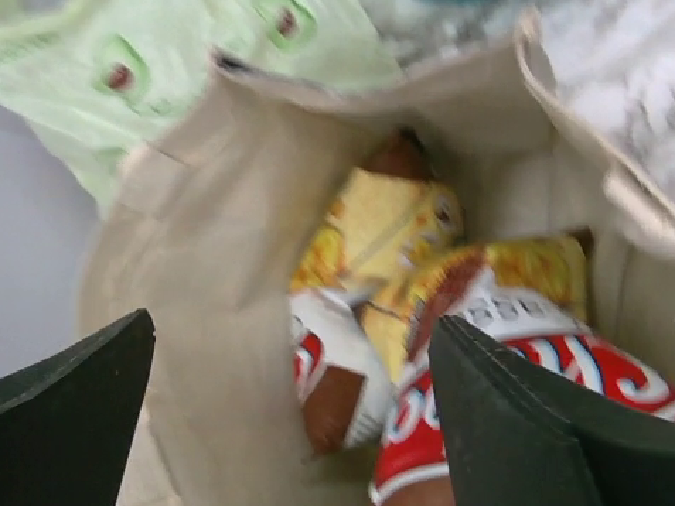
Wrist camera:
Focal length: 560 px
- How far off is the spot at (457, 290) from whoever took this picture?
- Roughly 269 mm
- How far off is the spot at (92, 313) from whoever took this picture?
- Roughly 320 mm
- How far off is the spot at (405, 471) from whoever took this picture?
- Roughly 217 mm
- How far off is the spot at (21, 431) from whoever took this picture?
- Roughly 81 mm
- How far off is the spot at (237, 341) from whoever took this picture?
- Roughly 406 mm
